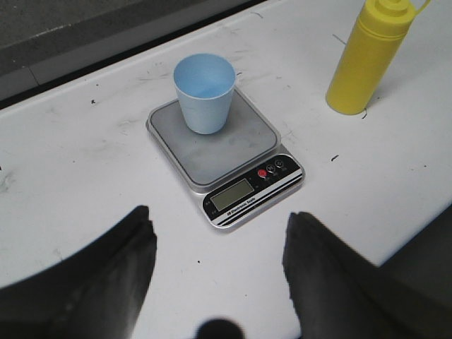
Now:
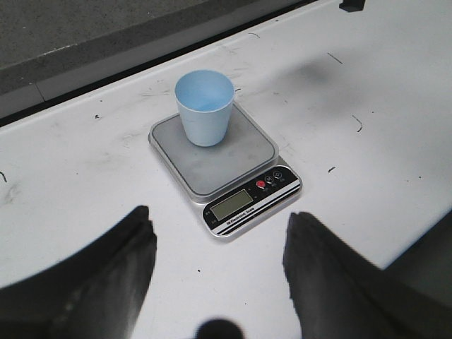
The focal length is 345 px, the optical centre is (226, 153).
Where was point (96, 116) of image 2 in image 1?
[92, 101]
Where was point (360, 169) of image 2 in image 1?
[364, 157]
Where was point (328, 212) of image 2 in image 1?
[331, 202]
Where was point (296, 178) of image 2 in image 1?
[299, 167]
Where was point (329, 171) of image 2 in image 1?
[332, 159]
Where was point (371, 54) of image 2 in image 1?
hidden
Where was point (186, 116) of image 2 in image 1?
[185, 102]
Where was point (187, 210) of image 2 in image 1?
[187, 199]
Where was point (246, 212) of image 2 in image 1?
[246, 202]
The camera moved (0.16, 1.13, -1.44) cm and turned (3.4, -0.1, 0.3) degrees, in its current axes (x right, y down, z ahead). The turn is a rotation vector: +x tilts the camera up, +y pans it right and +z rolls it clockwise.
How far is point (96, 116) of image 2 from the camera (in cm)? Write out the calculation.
In image 1: (92, 101)
Lens distortion: small
Corrected for the turn = (92, 101) rotated by (-3.4, 0.1, -0.3) degrees = (93, 122)
Shift in y = 122 − 116 = 6 px, too small to triangulate
Estimated depth ≈ 55.5 cm
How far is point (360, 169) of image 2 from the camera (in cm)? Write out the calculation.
In image 1: (364, 157)
Lens distortion: small
Corrected for the turn = (364, 157) rotated by (-3.4, 0.1, -0.3) degrees = (365, 177)
Shift in y = 177 − 169 = 8 px, too small to triangulate
Estimated depth ≈ 51.0 cm
